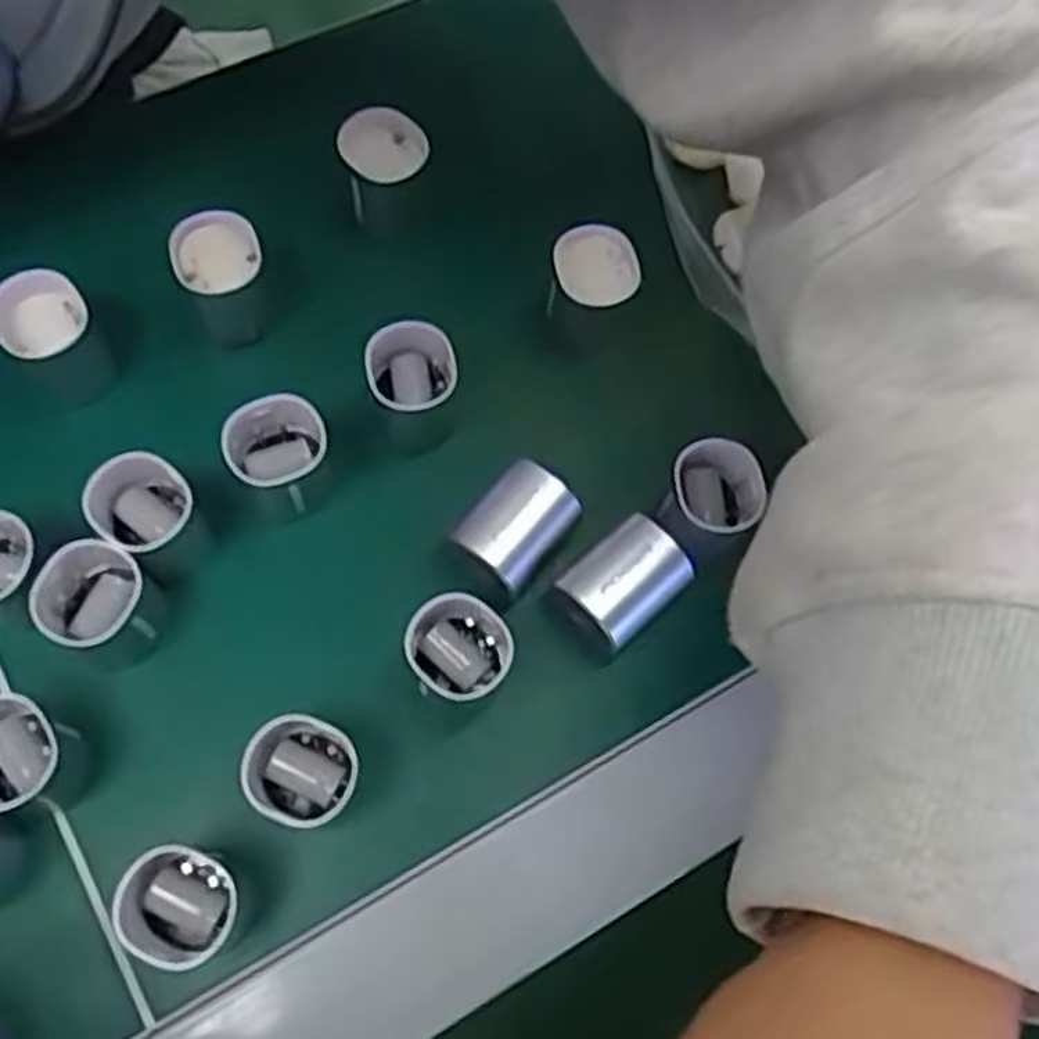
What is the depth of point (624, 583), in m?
0.31
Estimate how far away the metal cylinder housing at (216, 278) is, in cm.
34.0
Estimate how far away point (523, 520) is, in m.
0.31
